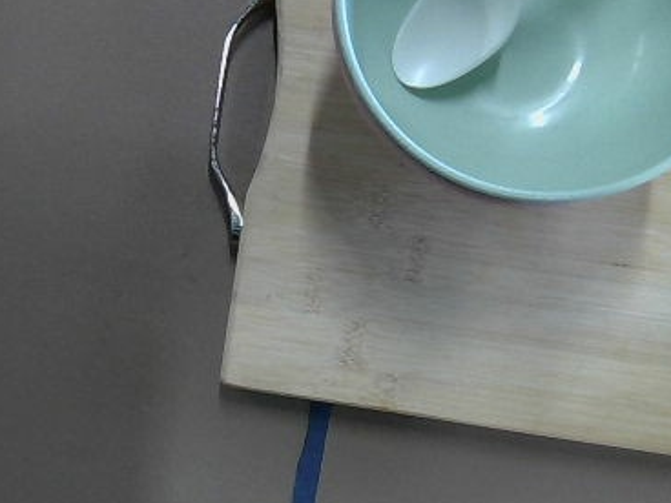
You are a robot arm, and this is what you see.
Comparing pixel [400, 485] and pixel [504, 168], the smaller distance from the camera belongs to pixel [504, 168].
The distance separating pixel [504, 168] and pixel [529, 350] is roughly eight centimetres.
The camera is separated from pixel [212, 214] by thirty-five centimetres.
